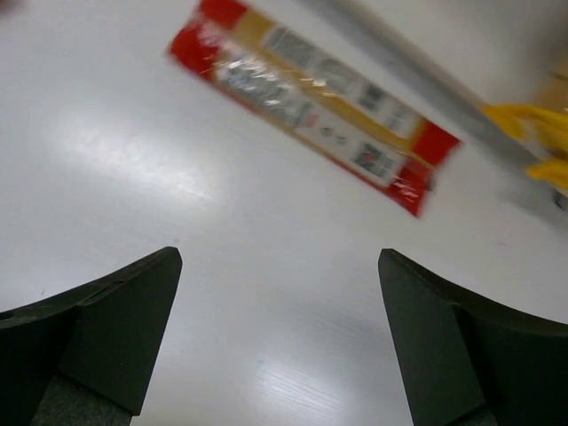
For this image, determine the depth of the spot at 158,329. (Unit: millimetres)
127 millimetres
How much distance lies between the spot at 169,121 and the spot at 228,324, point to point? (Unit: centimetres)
20.6 centimetres
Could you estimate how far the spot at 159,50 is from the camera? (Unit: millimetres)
343 millimetres
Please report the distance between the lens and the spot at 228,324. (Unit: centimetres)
33.6 centimetres
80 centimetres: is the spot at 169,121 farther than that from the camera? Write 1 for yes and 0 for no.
0
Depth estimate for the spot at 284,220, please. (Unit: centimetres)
34.5 centimetres
